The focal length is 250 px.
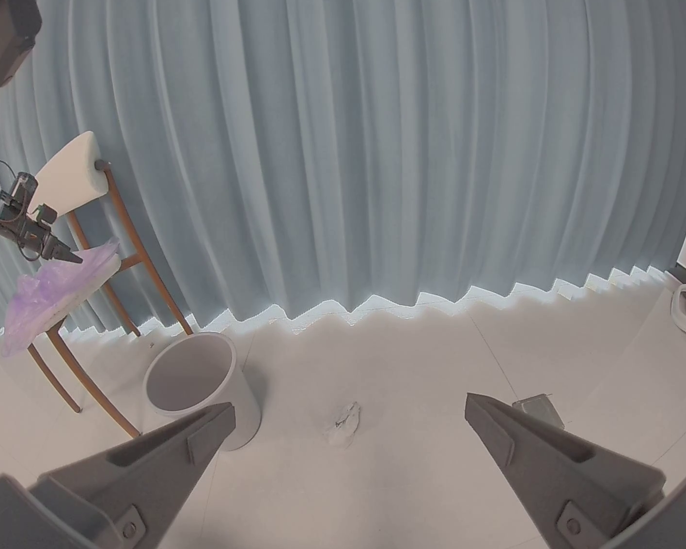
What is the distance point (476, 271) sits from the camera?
88.1cm

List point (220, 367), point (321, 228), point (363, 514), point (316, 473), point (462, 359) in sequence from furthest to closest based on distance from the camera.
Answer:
point (321, 228) → point (462, 359) → point (220, 367) → point (316, 473) → point (363, 514)

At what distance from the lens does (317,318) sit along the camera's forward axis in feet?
3.09

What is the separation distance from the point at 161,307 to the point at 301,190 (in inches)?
30.27

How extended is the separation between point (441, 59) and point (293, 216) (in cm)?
62.3

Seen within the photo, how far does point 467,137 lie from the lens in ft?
2.03

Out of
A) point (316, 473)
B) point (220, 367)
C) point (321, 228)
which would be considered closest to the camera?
point (316, 473)

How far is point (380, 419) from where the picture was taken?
1.868 ft

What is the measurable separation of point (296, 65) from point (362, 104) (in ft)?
0.67

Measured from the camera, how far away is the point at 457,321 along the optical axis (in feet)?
2.73

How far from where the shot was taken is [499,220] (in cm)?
75.3

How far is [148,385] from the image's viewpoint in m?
0.45

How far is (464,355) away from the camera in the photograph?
700mm

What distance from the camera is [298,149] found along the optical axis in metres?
0.69

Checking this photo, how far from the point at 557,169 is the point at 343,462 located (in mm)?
1092

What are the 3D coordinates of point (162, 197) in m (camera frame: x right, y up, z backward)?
(-0.608, 0.259, -0.721)

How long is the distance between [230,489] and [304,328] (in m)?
0.56

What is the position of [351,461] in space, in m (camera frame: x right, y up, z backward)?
(0.016, -0.423, -0.488)

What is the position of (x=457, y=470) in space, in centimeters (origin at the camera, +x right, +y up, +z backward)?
(24.9, -42.9, -43.0)

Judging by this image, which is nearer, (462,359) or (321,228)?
(462,359)

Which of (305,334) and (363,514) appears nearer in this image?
(363,514)

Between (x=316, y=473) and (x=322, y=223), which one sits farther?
(x=322, y=223)

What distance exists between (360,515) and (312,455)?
0.575ft
